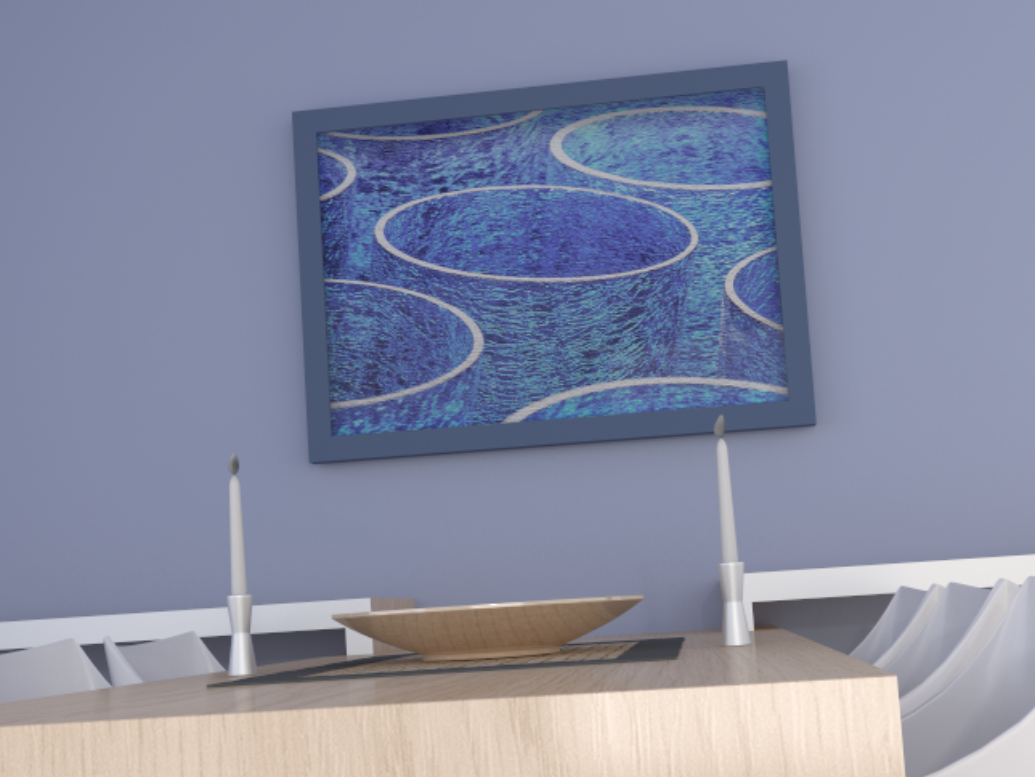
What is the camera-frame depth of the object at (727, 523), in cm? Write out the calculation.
Edge pixels: (715, 422), (737, 645)
True size parallel to the image plane ≈ 33.5 cm
Size in pixels = √((737 - 715)² + (645 - 422)²) = 224 px
Focal length ≈ 1420 px
Depth = focal length × true size / size in pixels = 1420 × 33.5 / 224 = 212.4 cm
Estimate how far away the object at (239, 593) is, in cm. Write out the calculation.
Edge pixels: (236, 455), (242, 676)
True size parallel to the image plane ≈ 34.6 cm
Size in pixels = √((242 - 236)² + (676 - 455)²) = 221 px
Depth = focal length × true size / size in pixels = 1420 × 34.6 / 221 = 222.3 cm
